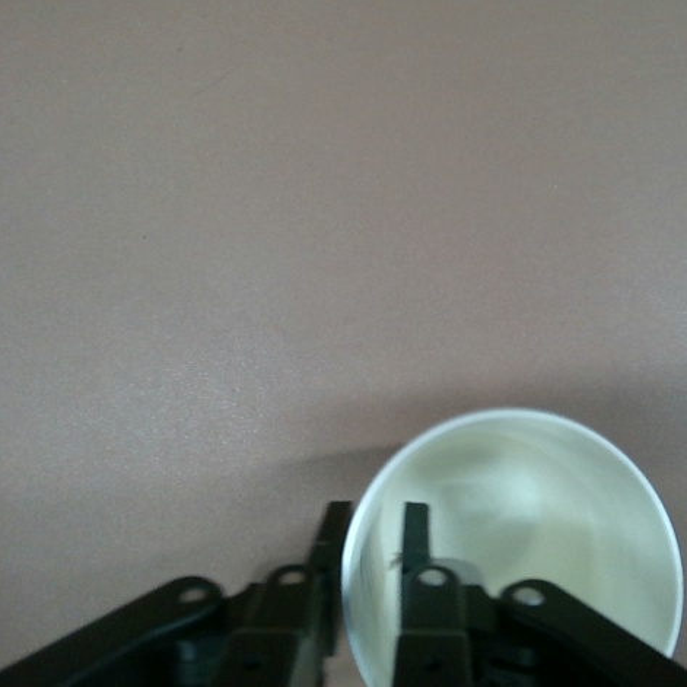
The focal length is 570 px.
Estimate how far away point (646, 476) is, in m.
0.21
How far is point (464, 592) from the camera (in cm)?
11.8
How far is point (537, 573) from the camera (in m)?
0.19
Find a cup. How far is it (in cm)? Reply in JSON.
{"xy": [531, 496], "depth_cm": 19.0}
